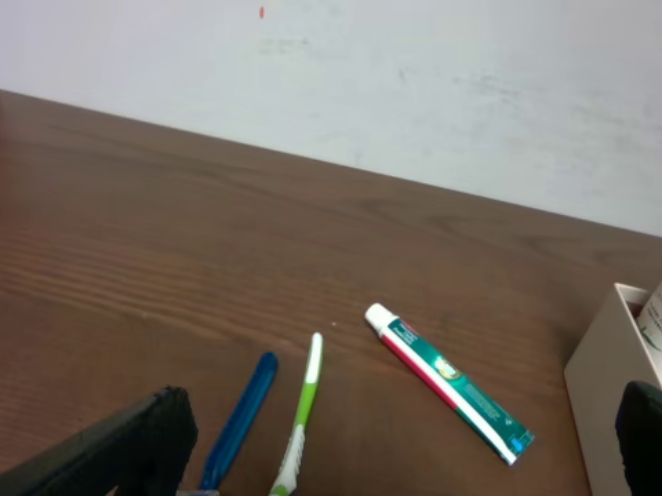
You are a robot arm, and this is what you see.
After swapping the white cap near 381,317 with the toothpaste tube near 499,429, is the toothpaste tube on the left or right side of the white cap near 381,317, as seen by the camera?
left
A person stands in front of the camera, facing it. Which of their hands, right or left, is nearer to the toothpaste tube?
left
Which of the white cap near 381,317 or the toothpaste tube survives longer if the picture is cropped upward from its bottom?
the white cap
